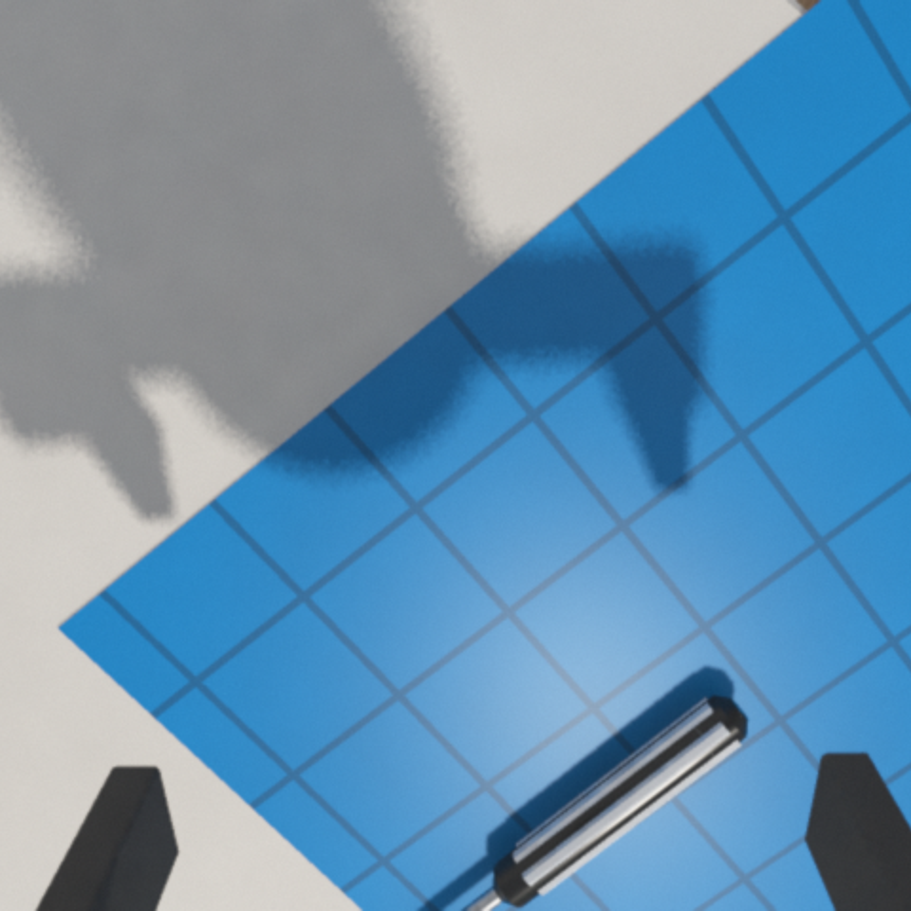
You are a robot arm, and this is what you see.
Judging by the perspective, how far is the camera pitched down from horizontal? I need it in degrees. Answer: 75
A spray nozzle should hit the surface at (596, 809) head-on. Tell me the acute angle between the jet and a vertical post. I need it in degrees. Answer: 53
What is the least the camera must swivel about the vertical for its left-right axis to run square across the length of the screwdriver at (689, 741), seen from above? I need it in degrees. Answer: 52
